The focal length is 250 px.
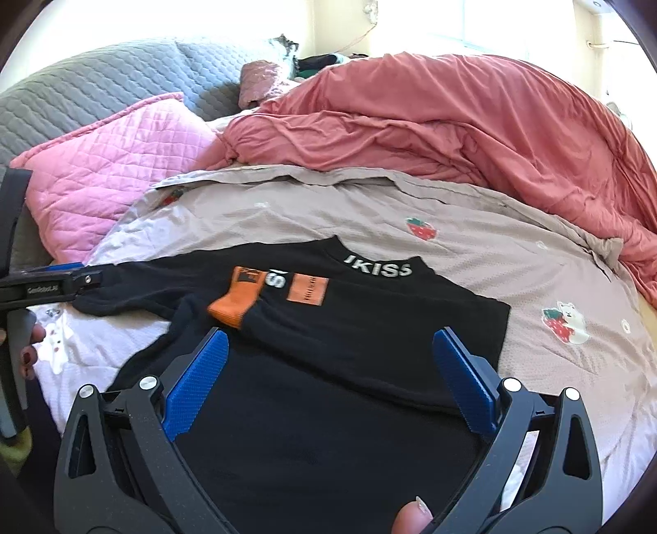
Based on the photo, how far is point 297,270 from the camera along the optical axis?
34.3 cm

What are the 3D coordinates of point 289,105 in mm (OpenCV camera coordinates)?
(-125, -504, 699)

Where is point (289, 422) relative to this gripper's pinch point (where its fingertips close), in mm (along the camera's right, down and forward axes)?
(-35, 107, 61)

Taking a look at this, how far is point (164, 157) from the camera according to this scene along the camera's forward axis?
58.4cm

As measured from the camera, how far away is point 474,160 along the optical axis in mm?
504

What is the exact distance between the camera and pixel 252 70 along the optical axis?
0.876 m

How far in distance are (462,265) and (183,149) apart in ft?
2.562

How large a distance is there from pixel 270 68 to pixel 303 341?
117.2 cm

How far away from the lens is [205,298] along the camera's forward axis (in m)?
0.303

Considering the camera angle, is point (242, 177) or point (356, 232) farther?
point (242, 177)

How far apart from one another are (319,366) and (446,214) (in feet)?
1.251

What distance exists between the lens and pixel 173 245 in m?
0.407

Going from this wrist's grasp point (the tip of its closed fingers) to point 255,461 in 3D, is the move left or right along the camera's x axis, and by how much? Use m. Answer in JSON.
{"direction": "left", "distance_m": 0.062}

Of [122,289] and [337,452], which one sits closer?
[337,452]

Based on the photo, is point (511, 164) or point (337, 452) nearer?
point (337, 452)

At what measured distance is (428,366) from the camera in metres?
0.231

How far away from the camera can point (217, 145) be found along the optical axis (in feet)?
2.309

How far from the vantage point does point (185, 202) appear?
51.2 cm

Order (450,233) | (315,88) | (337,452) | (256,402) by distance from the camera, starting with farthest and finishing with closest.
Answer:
(315,88) > (450,233) > (256,402) > (337,452)

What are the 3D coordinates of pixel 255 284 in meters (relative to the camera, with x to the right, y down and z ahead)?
(-0.093, 0.029, 0.312)

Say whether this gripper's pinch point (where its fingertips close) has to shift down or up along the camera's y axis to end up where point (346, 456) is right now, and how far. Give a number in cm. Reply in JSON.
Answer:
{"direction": "down", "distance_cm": 12.8}

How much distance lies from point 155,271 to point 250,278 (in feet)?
0.612

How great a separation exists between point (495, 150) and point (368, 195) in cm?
33.0

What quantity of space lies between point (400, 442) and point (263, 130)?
2.378 feet

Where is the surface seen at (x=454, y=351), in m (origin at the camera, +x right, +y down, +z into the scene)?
(0.051, 0.036, 0.088)

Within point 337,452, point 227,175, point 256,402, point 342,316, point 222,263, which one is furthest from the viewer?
point 227,175

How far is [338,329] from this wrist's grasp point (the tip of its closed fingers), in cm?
14.9
